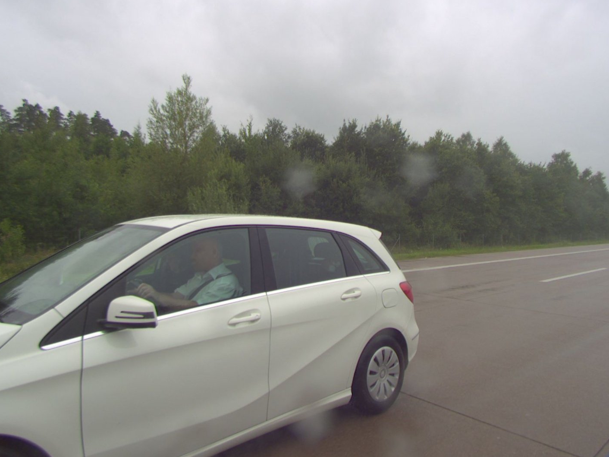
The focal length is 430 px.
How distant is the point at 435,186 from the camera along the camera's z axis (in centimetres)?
4798

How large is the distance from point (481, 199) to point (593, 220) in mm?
38650

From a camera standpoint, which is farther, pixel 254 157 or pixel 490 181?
pixel 490 181

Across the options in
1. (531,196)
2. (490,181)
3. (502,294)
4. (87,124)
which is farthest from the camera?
(531,196)

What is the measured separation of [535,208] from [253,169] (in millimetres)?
47049

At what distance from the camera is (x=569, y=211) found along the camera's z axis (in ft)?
233

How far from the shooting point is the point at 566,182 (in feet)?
234

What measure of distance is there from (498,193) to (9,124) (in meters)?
54.1

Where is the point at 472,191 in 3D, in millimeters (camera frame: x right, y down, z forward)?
(19236, -4041, 49428)

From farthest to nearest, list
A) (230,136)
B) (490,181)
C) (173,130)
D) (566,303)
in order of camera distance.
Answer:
(490,181) > (230,136) > (173,130) > (566,303)

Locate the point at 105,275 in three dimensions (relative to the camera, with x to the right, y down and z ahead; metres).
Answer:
(-1.55, 0.35, 3.30)

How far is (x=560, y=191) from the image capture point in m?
67.7

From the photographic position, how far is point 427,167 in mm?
48201

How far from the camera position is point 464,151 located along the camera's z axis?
50.9 meters

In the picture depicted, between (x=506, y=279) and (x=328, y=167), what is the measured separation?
28.5 m

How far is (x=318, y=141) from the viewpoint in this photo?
5031 cm

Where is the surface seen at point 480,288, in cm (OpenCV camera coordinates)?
(406, 133, 1001)

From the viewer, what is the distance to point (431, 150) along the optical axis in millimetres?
56178

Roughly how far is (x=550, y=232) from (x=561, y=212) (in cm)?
632

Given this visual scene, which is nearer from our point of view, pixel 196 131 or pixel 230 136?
pixel 196 131

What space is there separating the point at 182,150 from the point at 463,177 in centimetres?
3842

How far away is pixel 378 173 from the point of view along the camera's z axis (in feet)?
157

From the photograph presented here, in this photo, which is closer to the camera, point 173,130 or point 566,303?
point 566,303
